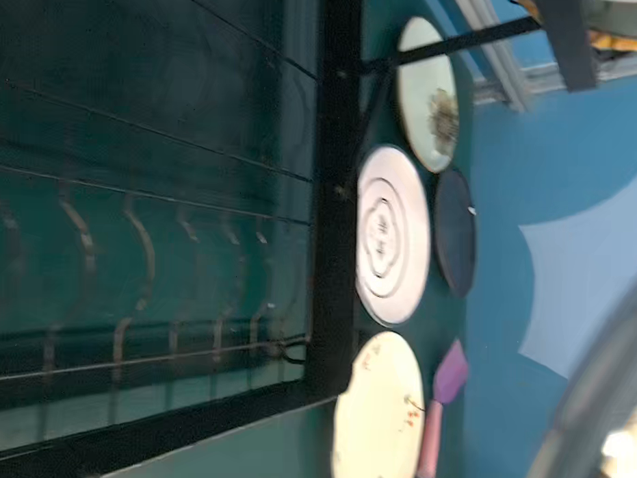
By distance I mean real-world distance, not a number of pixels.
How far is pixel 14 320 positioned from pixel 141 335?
7.2 cm

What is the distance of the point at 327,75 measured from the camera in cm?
43.3

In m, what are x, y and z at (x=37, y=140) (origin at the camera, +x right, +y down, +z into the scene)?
(-0.145, -0.048, 0.243)

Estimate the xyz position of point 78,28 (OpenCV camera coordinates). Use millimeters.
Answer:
(-133, -109, 258)

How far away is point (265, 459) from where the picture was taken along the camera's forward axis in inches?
15.04

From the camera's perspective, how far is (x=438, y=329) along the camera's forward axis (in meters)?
0.689

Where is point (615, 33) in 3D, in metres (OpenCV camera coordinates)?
(0.159, -0.102, 0.236)

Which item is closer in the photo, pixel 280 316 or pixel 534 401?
pixel 280 316

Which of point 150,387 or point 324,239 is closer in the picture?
point 150,387

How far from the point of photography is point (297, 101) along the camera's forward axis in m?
0.417

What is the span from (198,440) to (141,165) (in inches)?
6.53

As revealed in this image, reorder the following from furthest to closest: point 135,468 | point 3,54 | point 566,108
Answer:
point 566,108
point 135,468
point 3,54

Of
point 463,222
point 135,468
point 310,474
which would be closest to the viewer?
point 135,468

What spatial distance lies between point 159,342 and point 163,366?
15mm

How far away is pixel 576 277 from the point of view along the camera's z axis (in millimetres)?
774

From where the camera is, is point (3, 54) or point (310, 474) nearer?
point (3, 54)

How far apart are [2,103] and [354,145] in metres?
0.269

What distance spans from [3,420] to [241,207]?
0.189 m

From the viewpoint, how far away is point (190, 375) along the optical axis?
1.055 ft

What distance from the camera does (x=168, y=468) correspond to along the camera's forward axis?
309 millimetres

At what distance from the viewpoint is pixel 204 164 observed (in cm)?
33.0

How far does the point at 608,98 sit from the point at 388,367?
628 mm

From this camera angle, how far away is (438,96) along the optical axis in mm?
671
